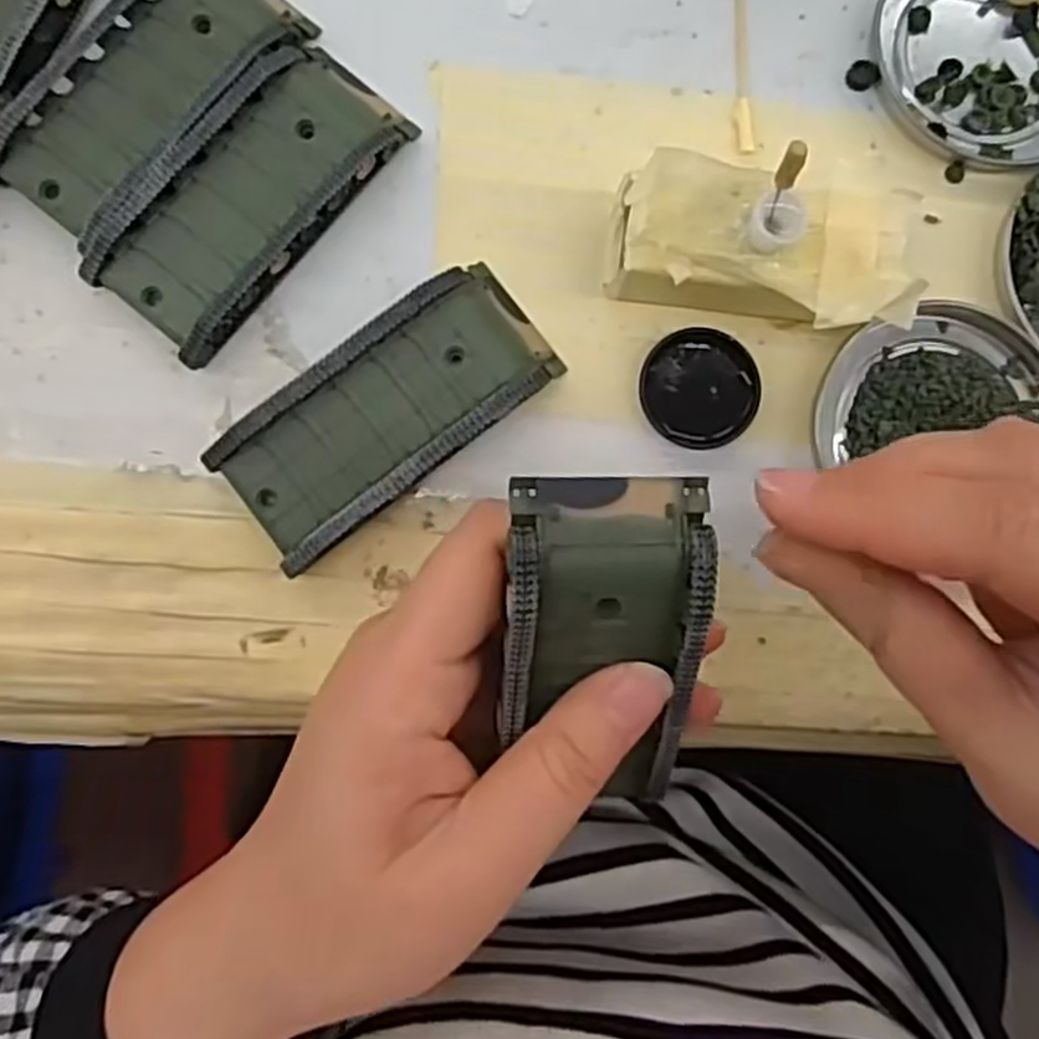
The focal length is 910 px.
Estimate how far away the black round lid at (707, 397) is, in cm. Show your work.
Edge pixels: (637, 389), (761, 389)
Physical span ≈ 3.8 cm
Span in the image = 761 - 637 = 124 px
Depth = focal length * physical span / span in the image = 910 * 3.8 / 124 = 27.9 cm
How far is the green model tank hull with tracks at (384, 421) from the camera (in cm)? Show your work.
Edge pixels: (249, 512), (519, 309)
Physical span ≈ 9.7 cm
Span in the image = sqrt((519 - 249)^2 + (512 - 309)^2) = 338 px
Depth = focal length * physical span / span in the image = 910 * 9.7 / 338 = 26.1 cm
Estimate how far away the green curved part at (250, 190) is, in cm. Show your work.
Edge pixels: (359, 80), (143, 316)
Physical span ≈ 9.5 cm
Span in the image = sqrt((359 - 143)^2 + (316 - 80)^2) = 320 px
Depth = focal length * physical span / span in the image = 910 * 9.5 / 320 = 27.0 cm
